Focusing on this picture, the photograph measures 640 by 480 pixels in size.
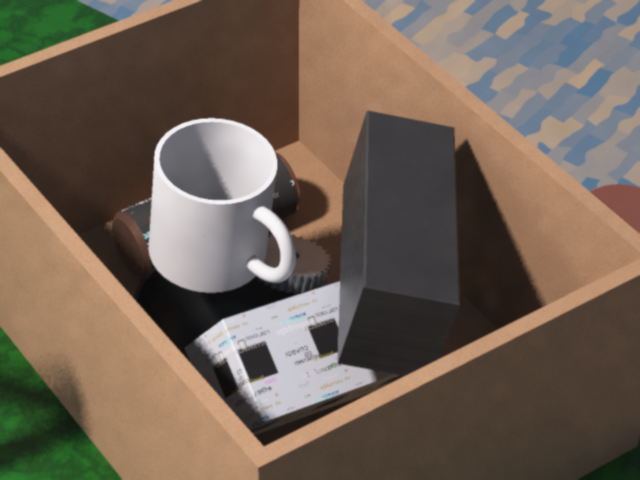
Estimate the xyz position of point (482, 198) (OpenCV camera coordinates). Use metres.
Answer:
(0.111, -0.028, 1.343)

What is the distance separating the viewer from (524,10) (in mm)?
2761

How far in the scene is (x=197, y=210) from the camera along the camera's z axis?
1.27 m

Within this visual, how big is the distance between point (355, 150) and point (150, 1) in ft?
4.90

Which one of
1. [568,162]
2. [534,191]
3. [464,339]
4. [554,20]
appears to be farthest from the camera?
[554,20]

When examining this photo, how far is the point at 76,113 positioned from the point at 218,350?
0.24 m

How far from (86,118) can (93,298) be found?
23.5cm

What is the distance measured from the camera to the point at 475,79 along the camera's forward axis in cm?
264.4

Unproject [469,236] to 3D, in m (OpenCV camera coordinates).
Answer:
(0.105, -0.002, 1.378)

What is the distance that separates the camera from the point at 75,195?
4.719 feet

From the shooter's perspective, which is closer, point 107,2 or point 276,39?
point 276,39

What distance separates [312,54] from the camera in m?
1.47

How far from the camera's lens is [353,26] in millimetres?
1403

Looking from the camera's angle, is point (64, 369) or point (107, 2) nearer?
point (64, 369)

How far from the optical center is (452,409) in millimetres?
1157

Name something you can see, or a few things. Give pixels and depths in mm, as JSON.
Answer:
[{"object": "block", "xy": [398, 246], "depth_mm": 1217}, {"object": "box", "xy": [282, 361], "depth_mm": 1247}]

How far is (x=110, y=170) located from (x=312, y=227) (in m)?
0.16

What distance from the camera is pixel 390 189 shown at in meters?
1.25
